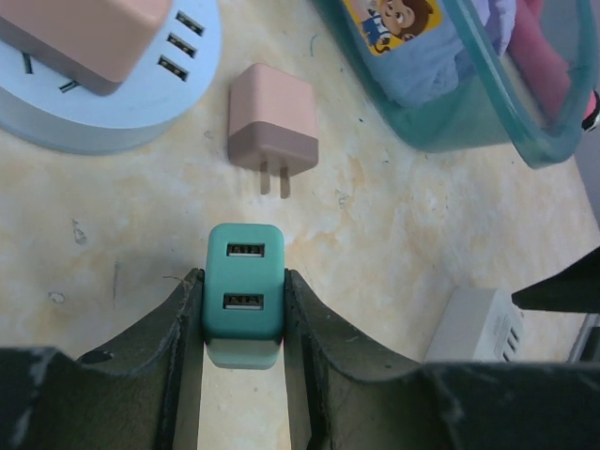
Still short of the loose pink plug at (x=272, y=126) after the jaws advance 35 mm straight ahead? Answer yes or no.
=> Yes
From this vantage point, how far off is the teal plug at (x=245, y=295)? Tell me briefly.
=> Roughly 127 mm.
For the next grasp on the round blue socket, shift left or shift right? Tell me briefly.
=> The round blue socket? left.
